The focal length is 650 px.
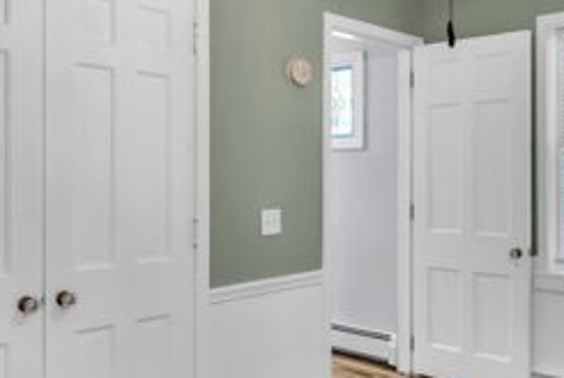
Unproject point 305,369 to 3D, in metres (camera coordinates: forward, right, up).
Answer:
(3.51, 0.14, -0.95)

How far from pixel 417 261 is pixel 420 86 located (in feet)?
3.68

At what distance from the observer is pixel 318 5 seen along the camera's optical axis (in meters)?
3.52

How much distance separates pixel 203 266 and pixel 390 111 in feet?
6.71

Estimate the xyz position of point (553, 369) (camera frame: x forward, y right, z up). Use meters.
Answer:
(3.58, 1.56, -1.03)

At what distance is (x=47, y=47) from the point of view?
2556mm

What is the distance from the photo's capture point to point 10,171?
250cm

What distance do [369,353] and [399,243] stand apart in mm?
943

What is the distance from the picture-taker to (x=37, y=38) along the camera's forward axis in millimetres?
2533

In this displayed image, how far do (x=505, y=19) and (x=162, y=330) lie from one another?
2596 mm

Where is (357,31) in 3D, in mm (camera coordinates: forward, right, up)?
(3756, 457, 922)

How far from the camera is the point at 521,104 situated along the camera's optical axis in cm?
360

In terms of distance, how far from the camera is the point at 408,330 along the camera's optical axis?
4205mm

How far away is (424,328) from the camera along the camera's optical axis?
162 inches

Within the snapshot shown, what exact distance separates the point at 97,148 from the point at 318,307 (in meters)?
1.47

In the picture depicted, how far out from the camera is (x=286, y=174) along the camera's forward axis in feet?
11.1

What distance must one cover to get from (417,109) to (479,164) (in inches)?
22.2

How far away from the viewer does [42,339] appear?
2594mm

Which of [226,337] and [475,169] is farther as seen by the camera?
[475,169]
